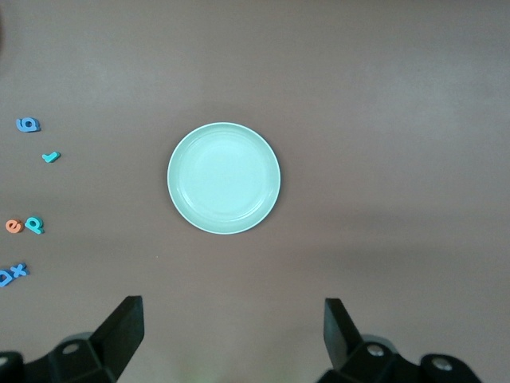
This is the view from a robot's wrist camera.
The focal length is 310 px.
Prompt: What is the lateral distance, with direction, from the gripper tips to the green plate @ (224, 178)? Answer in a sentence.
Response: In the left-right direction, the green plate @ (224, 178) is displaced from the claw by 4.5 centimeters left.

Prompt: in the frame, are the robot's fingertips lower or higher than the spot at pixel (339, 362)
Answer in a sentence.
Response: In the frame, the robot's fingertips appear higher than the spot at pixel (339, 362).

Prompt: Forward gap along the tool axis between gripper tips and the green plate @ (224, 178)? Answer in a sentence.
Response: Ignoring sideways offset, the green plate @ (224, 178) is ahead of the fingertips along the gripper's axis by 40.6 centimeters.

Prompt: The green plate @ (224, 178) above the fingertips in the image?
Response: Yes.

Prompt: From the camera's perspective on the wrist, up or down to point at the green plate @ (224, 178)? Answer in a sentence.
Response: In the wrist camera image, pointing straight at the green plate @ (224, 178) requires the gripper to move up.

